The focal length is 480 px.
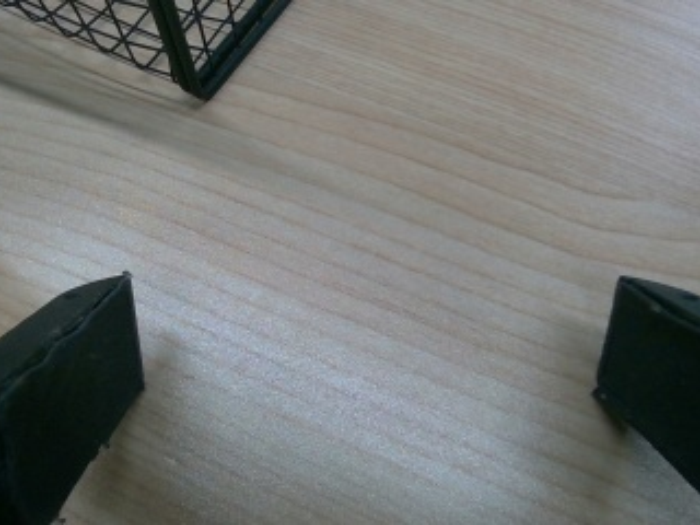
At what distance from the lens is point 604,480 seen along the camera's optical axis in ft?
0.298

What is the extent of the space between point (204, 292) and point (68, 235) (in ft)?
0.122

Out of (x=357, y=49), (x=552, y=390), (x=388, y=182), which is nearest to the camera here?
(x=552, y=390)

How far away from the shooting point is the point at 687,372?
7.0 cm

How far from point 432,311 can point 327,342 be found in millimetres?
24

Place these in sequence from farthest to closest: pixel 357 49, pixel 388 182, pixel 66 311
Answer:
pixel 357 49
pixel 388 182
pixel 66 311

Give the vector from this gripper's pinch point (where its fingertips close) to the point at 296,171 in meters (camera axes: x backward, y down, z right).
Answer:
(-0.007, -0.029, -0.017)

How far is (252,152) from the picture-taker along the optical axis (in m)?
0.122

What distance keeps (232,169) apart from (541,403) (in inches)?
3.47

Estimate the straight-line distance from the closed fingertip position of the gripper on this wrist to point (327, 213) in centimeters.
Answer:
2.0

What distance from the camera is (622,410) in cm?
8.7

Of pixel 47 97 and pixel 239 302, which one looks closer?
pixel 239 302

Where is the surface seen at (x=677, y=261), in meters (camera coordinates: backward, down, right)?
(-0.112, 0.000, 0.075)

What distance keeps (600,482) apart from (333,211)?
78 mm

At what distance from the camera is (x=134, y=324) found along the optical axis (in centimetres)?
8.0

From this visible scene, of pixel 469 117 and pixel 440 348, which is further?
pixel 469 117

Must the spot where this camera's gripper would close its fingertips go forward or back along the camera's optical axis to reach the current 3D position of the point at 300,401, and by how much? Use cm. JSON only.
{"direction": "back", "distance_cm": 1.8}

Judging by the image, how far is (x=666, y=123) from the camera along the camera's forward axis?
131 millimetres

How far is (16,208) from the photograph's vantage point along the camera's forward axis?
0.112m

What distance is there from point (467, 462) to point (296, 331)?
0.138 feet

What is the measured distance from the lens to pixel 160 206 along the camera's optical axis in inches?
4.47

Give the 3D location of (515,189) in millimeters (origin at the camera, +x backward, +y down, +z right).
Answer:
(-119, -18, 41)

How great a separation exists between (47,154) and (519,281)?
122mm

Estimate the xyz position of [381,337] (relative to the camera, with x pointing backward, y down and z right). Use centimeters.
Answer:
(-10.1, 1.6, 0.7)

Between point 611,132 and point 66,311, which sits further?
point 611,132

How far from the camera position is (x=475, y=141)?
0.412 ft

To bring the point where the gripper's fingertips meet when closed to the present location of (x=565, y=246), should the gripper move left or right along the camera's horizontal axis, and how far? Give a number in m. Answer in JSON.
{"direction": "right", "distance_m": 0.047}
